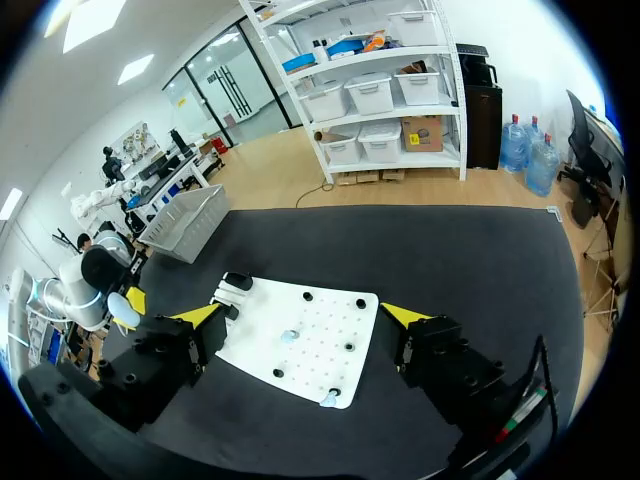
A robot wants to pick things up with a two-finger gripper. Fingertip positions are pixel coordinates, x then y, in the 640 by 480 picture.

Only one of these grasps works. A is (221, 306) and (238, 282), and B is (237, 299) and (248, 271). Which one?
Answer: B

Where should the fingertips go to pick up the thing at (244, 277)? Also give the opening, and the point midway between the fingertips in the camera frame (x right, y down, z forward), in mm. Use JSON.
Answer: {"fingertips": [[237, 296], [246, 272]], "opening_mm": 50, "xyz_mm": [-118, 91, 361]}

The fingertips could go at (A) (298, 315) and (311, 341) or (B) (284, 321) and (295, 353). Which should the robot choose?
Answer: B

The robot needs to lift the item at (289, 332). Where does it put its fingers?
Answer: [[285, 327], [293, 346]]

